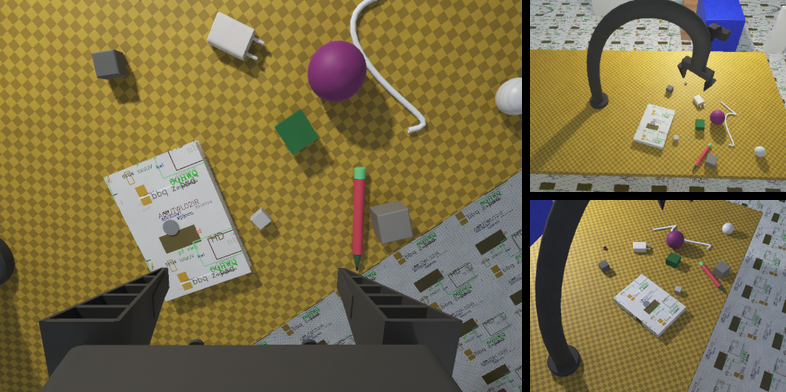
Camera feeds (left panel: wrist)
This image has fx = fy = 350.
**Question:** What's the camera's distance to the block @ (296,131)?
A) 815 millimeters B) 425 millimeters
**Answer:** B) 425 millimeters

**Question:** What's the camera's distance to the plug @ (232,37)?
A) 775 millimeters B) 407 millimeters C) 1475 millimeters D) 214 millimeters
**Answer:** B) 407 millimeters

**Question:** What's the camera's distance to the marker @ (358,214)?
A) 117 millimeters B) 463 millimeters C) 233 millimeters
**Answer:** B) 463 millimeters

